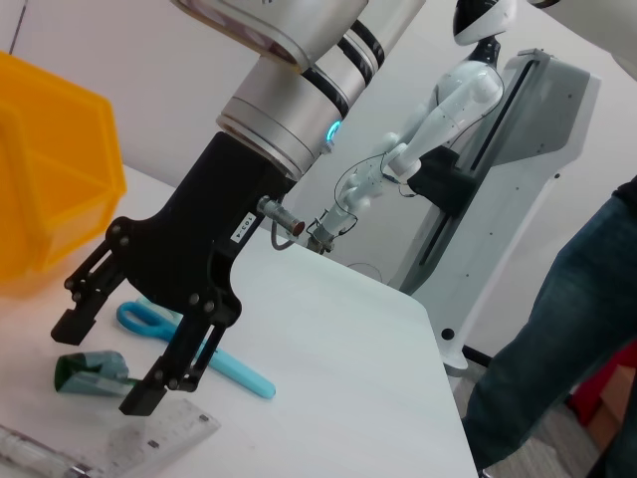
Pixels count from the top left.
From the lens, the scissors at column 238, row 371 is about 16 in away.
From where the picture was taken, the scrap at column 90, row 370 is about 13 in away.
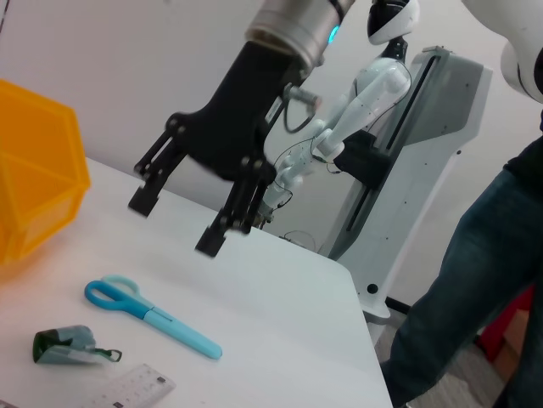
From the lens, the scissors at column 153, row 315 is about 17 in away.
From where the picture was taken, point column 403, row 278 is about 112 in away.
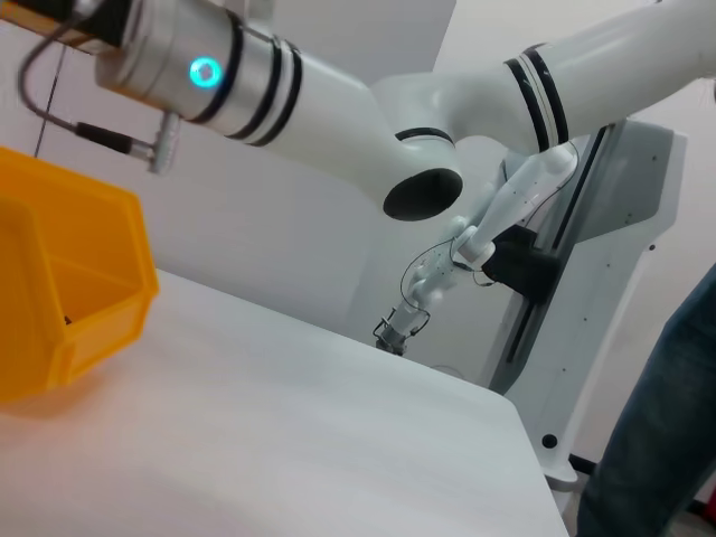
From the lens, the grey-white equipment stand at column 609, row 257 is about 75 in away.
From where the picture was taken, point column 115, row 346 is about 17 in away.
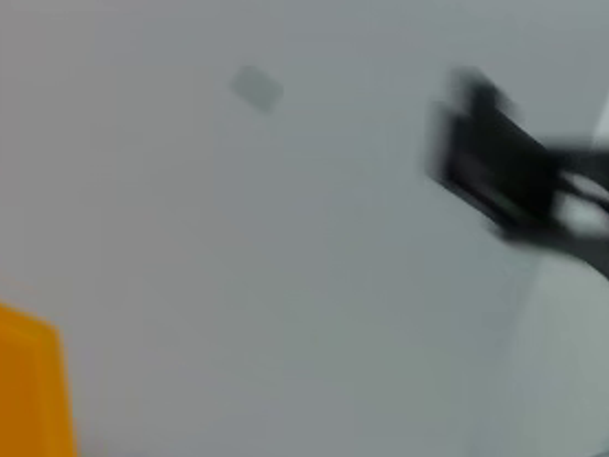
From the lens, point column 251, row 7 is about 33 in away.
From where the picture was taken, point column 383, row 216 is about 32 in away.
